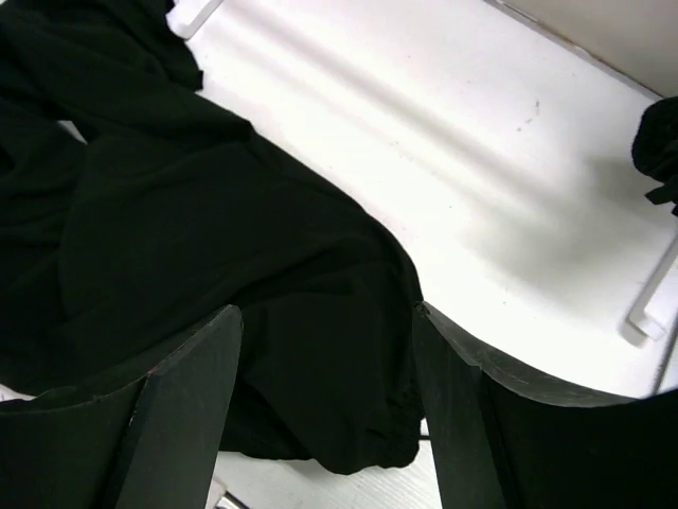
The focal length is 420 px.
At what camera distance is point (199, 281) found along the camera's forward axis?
1.321ft

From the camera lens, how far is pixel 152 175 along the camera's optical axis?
0.413m

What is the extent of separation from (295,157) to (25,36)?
0.304 meters

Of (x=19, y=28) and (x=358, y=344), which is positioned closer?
(x=358, y=344)

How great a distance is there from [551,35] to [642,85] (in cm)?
15.0

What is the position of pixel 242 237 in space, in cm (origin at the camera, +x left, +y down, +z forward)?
(10.1, -2.1, 42.6)

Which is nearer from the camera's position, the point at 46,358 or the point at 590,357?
the point at 46,358

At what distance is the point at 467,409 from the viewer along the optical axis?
0.083 m

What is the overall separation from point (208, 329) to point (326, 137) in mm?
419

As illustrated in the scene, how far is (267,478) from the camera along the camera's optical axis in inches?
15.00

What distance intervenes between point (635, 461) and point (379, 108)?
1.715 feet

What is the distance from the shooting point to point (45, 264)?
15.69 inches

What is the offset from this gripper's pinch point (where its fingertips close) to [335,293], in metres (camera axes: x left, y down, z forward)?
(0.000, 0.014, 0.242)

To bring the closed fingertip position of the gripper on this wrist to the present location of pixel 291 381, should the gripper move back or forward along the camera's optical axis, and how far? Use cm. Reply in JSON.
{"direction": "forward", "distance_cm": 19.7}

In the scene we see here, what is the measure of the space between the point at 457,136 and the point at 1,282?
515mm

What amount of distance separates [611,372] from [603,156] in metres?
0.274

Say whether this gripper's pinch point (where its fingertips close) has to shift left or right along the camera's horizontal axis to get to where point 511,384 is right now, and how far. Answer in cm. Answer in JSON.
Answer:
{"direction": "right", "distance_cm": 3.6}

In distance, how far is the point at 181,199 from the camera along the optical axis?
421mm

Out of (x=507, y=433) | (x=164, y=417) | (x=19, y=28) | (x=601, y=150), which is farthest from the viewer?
(x=601, y=150)

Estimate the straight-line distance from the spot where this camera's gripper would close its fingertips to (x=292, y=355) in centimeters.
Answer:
21.7

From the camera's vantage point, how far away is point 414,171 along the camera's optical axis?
1.635ft

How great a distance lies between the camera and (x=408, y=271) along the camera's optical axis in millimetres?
423

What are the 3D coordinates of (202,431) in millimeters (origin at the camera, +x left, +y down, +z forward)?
(35, 44, 106)

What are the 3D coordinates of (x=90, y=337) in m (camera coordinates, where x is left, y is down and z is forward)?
(0.221, 0.071, 0.366)

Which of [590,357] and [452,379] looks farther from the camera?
[590,357]

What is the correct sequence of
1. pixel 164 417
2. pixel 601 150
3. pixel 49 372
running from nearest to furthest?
pixel 164 417
pixel 49 372
pixel 601 150

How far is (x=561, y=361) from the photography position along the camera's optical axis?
0.445 metres
